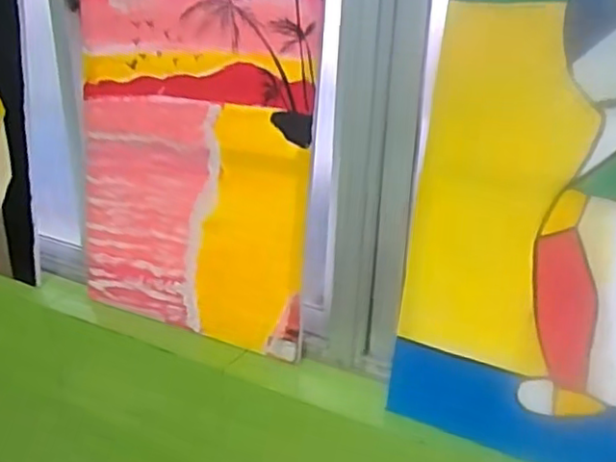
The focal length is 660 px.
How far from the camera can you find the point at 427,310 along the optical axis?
0.993 meters

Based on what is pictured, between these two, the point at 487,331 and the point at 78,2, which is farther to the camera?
the point at 78,2

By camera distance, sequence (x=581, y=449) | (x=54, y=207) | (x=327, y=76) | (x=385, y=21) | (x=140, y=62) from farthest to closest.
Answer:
(x=54, y=207) → (x=140, y=62) → (x=327, y=76) → (x=385, y=21) → (x=581, y=449)

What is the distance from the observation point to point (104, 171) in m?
1.355

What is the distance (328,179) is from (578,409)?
1.783 feet

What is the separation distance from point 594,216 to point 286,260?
52.4cm

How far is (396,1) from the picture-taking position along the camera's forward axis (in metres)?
0.985

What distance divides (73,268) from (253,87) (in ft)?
2.521

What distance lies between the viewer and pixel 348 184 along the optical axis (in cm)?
108.4

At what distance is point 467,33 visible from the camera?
35.44 inches

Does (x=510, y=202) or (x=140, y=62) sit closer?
(x=510, y=202)

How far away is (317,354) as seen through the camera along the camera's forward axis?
123.1 centimetres

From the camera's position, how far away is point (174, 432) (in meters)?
1.756

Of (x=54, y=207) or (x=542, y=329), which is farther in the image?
(x=54, y=207)

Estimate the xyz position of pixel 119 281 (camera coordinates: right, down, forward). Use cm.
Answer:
(-39.5, 10.7, 137.6)

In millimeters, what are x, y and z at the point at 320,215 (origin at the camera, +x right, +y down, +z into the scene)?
(23, -28, 1197)

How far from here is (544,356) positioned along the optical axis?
0.908 metres

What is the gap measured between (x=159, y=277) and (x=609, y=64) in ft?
2.889

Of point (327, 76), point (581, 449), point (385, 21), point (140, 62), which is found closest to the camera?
point (581, 449)

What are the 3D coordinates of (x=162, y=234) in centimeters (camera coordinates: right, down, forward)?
(-28.6, 0.7, 129.3)

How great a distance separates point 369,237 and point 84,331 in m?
0.875

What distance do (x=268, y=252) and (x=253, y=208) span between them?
82 millimetres

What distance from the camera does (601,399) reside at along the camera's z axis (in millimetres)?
865
